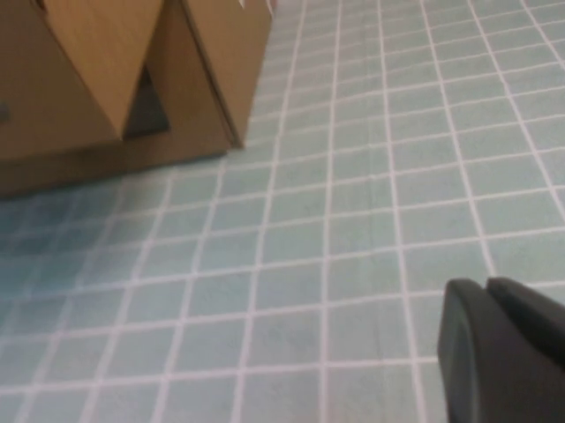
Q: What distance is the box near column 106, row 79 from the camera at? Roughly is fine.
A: That's 11 in.
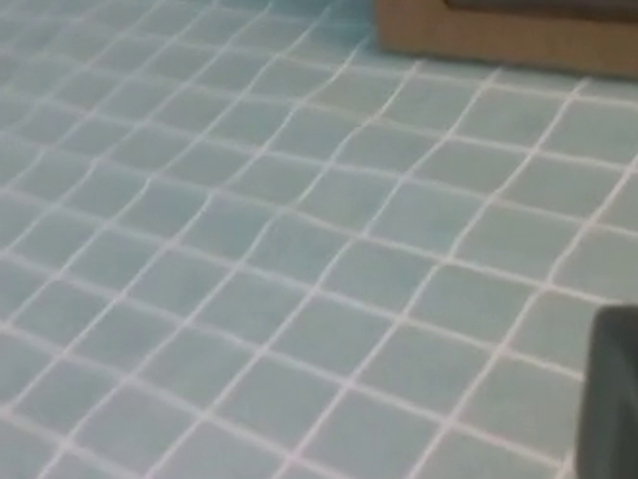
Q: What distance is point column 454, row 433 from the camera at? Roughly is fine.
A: That's 18 in.
